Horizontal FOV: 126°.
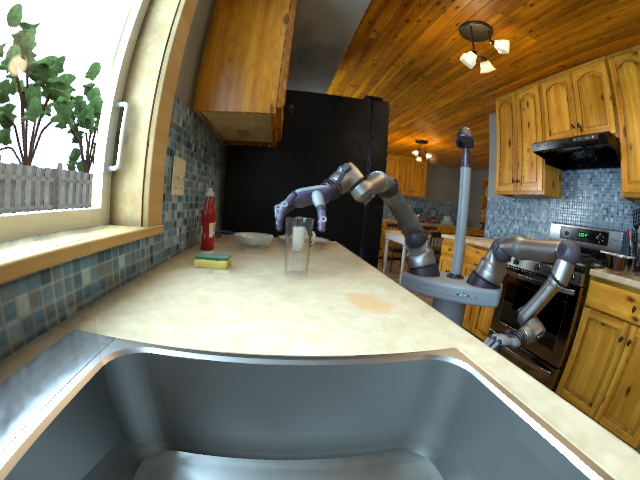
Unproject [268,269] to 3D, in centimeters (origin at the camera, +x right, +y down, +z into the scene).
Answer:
(-14.3, 8.2, 79.7)

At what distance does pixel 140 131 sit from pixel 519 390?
0.859 metres

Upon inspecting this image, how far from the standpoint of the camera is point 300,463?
32.9cm

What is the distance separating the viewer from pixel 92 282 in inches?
15.56

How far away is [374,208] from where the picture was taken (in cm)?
161.7

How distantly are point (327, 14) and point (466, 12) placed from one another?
0.947 m

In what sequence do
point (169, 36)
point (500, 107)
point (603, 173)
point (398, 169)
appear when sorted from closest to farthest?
point (169, 36)
point (603, 173)
point (500, 107)
point (398, 169)

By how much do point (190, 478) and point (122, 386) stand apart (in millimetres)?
156

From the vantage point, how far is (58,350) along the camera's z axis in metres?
0.230

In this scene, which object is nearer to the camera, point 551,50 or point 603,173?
point 551,50

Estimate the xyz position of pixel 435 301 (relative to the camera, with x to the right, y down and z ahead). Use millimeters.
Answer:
(543, 289, 1279)

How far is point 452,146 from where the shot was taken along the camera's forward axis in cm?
486.3

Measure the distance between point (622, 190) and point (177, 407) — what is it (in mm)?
2375

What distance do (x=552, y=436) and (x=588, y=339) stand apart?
5.622 feet

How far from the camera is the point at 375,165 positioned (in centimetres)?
158.7

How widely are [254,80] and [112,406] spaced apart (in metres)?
0.959

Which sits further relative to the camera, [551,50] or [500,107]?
[500,107]

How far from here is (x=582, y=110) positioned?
1413mm

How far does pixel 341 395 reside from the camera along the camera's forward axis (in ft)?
1.099

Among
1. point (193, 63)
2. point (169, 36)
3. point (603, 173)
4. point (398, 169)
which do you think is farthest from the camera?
point (398, 169)

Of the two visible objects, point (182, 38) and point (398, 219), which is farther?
point (398, 219)

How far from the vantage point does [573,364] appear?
3.925 feet

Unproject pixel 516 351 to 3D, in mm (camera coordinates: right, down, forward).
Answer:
(1408, 799, 1658)
